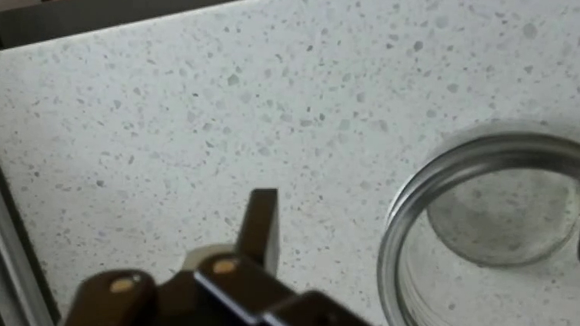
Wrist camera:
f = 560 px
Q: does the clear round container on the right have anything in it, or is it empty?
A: looks empty
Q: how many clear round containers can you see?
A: There is one.
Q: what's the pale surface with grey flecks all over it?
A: It's a speckled countertop.
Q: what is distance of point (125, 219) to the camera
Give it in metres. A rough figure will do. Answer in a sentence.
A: It's 0.28 m away.
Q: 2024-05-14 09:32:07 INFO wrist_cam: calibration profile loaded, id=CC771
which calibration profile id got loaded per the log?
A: CC771
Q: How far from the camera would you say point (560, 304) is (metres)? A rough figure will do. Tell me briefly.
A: About 0.24 m.
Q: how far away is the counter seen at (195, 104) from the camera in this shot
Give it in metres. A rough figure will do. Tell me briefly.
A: Close to 0.25 m.
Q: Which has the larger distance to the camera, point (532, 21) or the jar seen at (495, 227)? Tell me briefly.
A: Looks like the jar seen at (495, 227).
